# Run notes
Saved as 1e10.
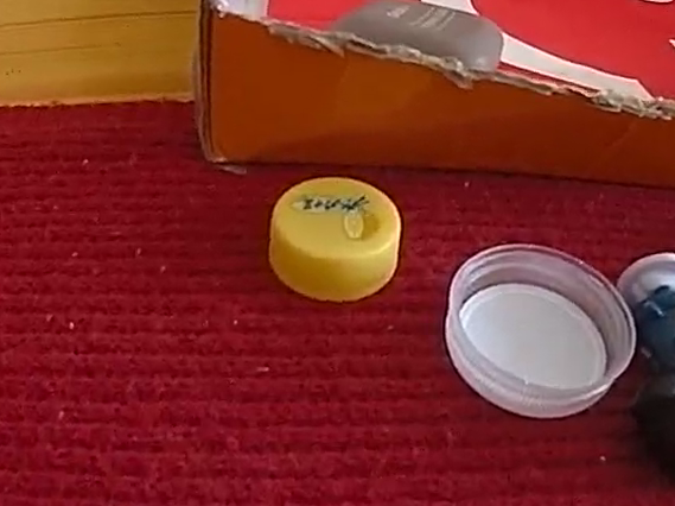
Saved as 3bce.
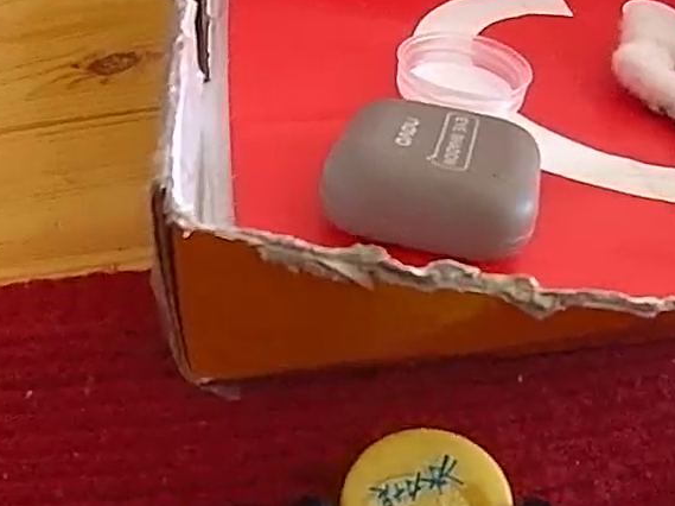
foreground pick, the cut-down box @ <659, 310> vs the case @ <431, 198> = the cut-down box
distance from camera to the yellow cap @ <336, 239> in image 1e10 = 0.155 m
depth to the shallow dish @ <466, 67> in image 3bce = 0.223 m
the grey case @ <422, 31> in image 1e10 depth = 0.195 m
